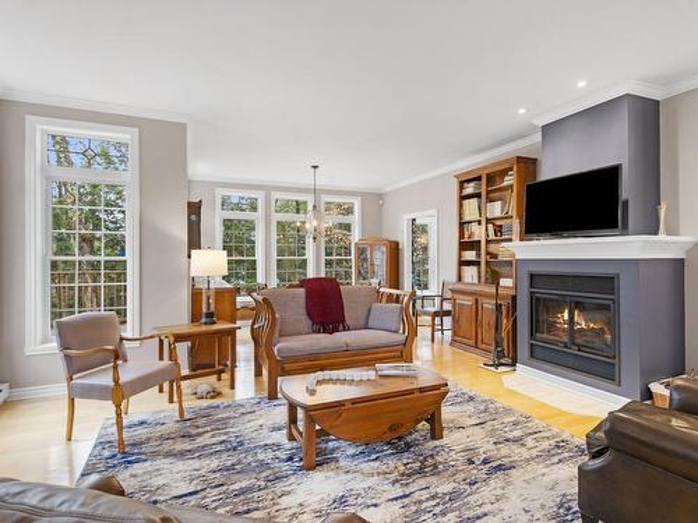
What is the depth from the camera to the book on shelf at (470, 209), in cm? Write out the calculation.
Edge pixels: (470, 198), (470, 220)
Actual size across the line of sight ~ 31.5 cm
Apparent size = 220 - 198 = 22 px
Focal length ~ 400 px
Depth = focal length * actual size / apparent size = 400 * 31.5 / 22 = 572.7 cm
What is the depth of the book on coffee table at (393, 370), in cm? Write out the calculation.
Edge pixels: (374, 369), (419, 370)
Actual size across the line of sight ~ 31.9 cm
Apparent size = sqrt((419 - 374)**2 + (370 - 369)**2) = 45 px
Depth = focal length * actual size / apparent size = 400 * 31.9 / 45 = 283.6 cm
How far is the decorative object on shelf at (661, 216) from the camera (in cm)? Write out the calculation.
Edge pixels: (662, 202), (662, 235)
Actual size across the line of sight ~ 28.2 cm
Apparent size = 235 - 202 = 33 px
Depth = focal length * actual size / apparent size = 400 * 28.2 / 33 = 341.8 cm
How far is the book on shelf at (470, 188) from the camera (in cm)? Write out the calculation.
Edge pixels: (460, 189), (481, 185)
Actual size across the line of sight ~ 31.1 cm
Apparent size = sqrt((481 - 460)**2 + (189 - 185)**2) = 21 px
Depth = focal length * actual size / apparent size = 400 * 31.1 / 21 = 592.4 cm
